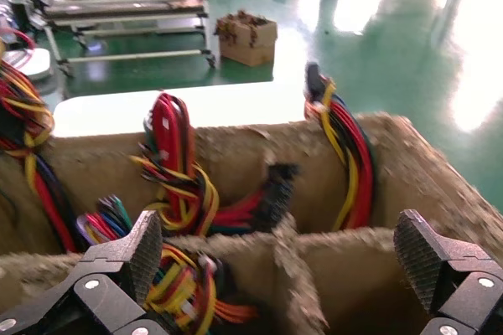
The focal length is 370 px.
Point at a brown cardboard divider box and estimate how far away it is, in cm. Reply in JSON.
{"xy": [246, 32], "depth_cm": 259.7}
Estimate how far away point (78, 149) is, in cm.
23.9
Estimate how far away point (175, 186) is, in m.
0.224
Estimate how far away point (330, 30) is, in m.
3.493
